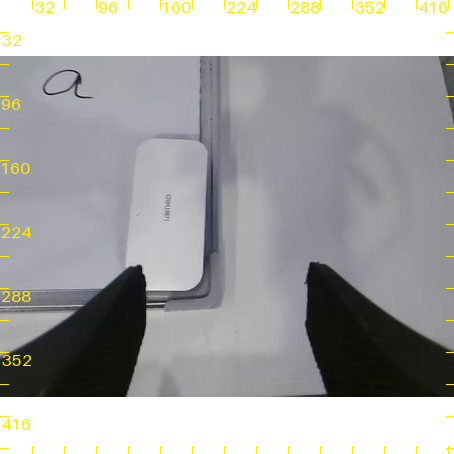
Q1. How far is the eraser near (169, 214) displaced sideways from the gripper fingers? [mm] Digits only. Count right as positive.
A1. -44

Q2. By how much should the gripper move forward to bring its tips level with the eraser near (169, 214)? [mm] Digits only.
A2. 167

